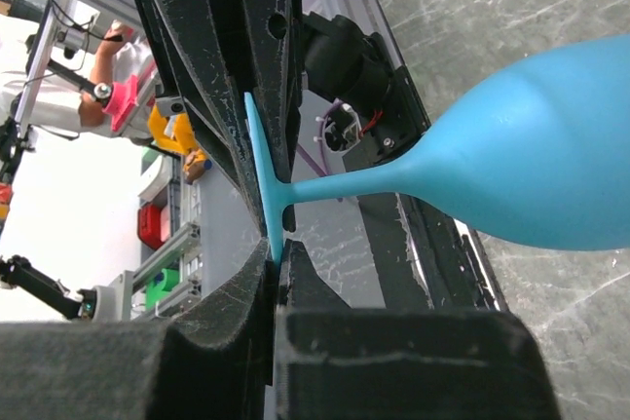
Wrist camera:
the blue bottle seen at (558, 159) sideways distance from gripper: right 8.2 cm
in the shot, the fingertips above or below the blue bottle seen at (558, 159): below
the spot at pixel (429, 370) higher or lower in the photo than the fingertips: lower
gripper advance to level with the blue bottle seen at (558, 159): 0.7 cm
